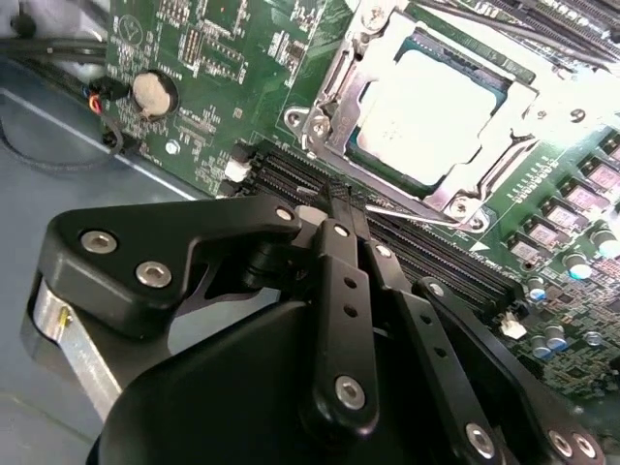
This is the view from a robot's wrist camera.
**Question:** Say the depth of the spot at (x=45, y=414). Reply in plain English.
**Answer:** 4.4 in or so.

**Question:** From the spot at (x=15, y=398), how far is the spot at (x=194, y=144)? Reply in plain English.
**Answer:** About 5.0 in apart.

**Question:** Compute the depth of the spot at (x=153, y=77) in camera coordinates. Reply in plain English.
**Answer:** Somewhere near 6.9 in.

**Question:** Find the distance between the spot at (x=567, y=301) and the camera. Reply in plain English.
**Answer:** 7.0 in.

**Question:** The spot at (x=194, y=144) and the spot at (x=186, y=268): which of them is farther from the lens? Reply in plain English.
**Answer:** The spot at (x=194, y=144) is more distant.

**Question:** Estimate how far from the lens the spot at (x=171, y=160) is. Reply in plain English.
**Answer:** 8.0 in.

**Question:** What is the distance between the camera and the spot at (x=15, y=398)? Reply in plain English.
**Answer:** 4.4 in from the camera.

**Question:** Give an estimate of the distance between the spot at (x=567, y=301) and the spot at (x=186, y=268). Reply in plain English.
**Answer:** They're about 7.1 in apart.

